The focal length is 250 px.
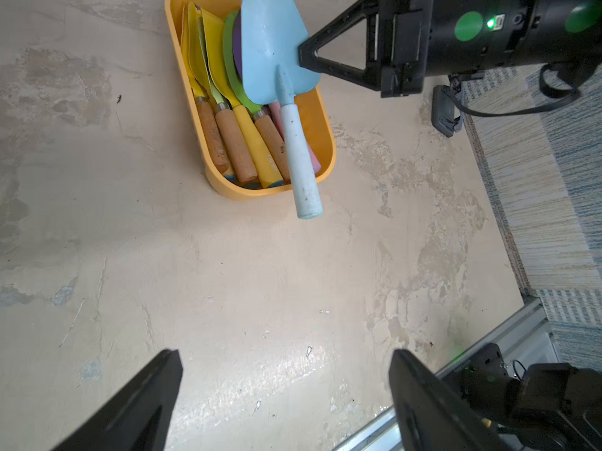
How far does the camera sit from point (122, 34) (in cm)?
28.2

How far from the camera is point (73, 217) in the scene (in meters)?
0.240

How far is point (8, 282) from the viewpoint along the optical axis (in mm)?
213

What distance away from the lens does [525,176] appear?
0.538m

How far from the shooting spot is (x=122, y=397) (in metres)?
0.068

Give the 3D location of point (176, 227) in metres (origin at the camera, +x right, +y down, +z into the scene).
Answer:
(-0.143, 0.002, 0.280)

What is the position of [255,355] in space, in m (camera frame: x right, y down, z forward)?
(-0.056, 0.144, 0.301)

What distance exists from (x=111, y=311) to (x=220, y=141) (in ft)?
0.664

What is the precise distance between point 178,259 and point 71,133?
16.6 cm

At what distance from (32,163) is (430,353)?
1.857 ft

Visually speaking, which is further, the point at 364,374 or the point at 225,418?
the point at 364,374

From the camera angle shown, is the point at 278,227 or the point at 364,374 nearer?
the point at 278,227

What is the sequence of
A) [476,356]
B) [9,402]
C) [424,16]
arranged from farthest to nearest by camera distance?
1. [476,356]
2. [9,402]
3. [424,16]

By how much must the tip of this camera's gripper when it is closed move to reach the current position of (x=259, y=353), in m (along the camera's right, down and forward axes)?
(-0.045, 0.095, 0.207)

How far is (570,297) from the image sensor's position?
0.537 meters

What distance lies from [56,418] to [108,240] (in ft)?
0.504

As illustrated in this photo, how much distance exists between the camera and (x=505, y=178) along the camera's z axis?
0.567m

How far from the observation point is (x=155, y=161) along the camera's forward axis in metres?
0.280

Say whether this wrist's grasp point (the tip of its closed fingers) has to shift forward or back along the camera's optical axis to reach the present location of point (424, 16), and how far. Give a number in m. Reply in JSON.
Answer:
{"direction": "forward", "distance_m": 0.071}

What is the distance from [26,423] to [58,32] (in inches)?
14.38

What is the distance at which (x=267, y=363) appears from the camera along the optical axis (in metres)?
0.306

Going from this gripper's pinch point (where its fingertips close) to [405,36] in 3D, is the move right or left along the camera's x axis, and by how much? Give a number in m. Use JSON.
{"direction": "right", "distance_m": 0.075}

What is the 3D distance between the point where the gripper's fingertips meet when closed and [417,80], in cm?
19.3

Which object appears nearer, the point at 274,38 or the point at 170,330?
the point at 274,38

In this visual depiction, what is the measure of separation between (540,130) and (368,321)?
1.586 ft

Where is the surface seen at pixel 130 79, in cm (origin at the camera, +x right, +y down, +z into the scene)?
(-19.9, -15.9, 27.8)

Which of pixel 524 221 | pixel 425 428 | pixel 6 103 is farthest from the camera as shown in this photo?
pixel 524 221
